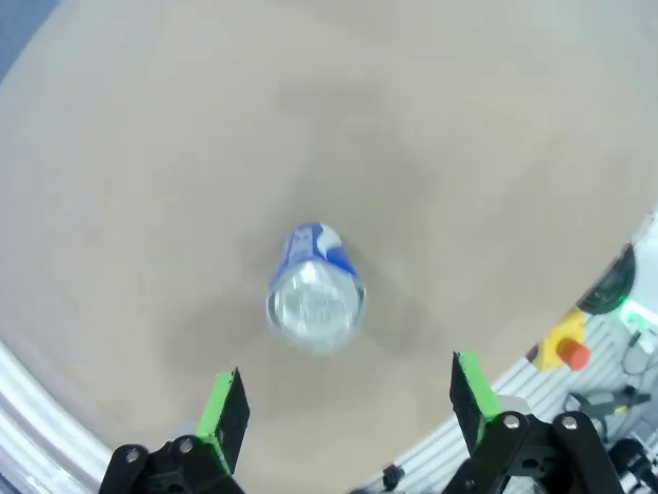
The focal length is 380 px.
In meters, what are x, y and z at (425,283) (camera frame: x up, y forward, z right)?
(-0.033, 0.334, 0.087)

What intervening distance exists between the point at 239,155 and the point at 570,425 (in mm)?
283

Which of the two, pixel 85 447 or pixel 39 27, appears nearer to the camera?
pixel 39 27

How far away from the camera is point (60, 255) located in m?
0.303

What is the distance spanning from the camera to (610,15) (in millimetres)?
279

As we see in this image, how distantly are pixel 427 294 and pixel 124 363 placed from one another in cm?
30.2

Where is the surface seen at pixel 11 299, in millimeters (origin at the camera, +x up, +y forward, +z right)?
(-56, 309, -344)

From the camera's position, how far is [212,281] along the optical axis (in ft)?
1.049

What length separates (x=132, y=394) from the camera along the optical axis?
340mm

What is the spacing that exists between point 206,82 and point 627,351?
75.7 cm

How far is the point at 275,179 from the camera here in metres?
0.303

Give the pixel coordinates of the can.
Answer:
(315, 298)

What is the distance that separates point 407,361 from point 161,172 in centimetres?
28.1

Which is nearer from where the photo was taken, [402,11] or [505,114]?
[402,11]

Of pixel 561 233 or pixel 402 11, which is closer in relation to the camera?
pixel 402 11

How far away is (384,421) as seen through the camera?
365 mm

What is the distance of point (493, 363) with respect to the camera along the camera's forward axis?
0.359 meters

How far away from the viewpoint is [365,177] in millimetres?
308
